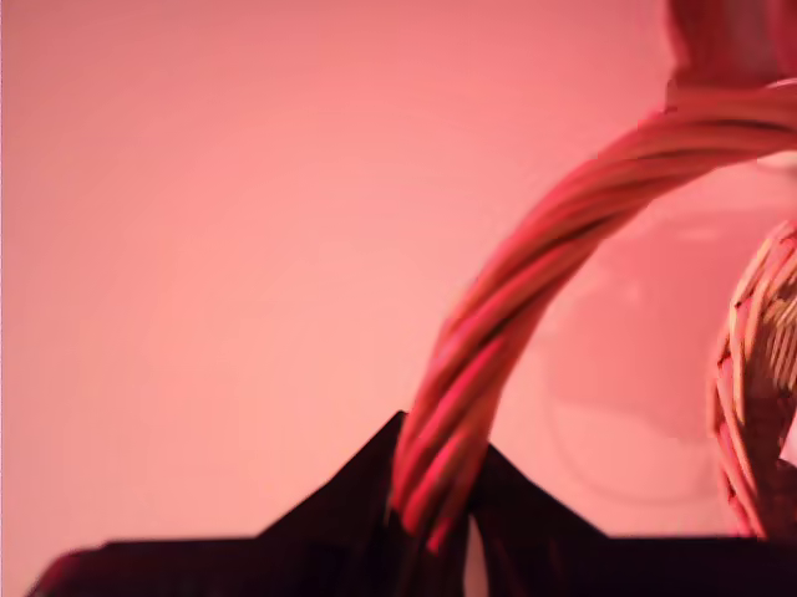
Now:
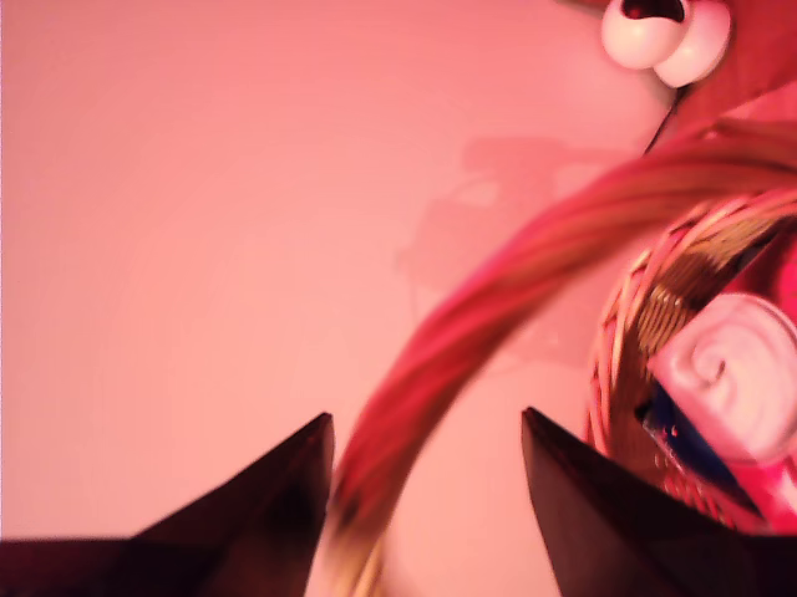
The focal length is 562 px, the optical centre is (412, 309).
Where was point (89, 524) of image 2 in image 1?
out of view
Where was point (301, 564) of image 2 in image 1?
on the gripper
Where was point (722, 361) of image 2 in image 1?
out of view
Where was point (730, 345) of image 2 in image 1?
out of view
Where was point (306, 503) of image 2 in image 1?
on the gripper
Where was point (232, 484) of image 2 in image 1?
on the gripper
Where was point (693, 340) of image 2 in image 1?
out of view
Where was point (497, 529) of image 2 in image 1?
out of view
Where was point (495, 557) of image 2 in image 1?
out of view
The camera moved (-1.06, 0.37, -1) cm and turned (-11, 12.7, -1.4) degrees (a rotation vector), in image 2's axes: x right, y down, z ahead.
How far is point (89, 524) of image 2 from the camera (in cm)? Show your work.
In image 1: out of view, so can't triangulate
Estimated depth: about 34.4 cm
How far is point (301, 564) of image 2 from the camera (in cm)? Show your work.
In image 1: it moves with the camera, so can't triangulate
Estimated depth: about 10.7 cm
